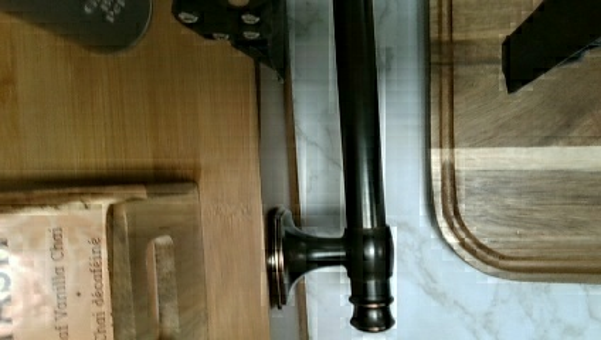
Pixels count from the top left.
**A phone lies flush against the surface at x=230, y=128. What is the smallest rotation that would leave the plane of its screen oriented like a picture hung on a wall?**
Approximately 89 degrees.

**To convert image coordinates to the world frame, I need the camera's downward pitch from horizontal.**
Approximately 83 degrees.

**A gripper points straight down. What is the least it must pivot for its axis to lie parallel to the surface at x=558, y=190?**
Approximately 90 degrees.

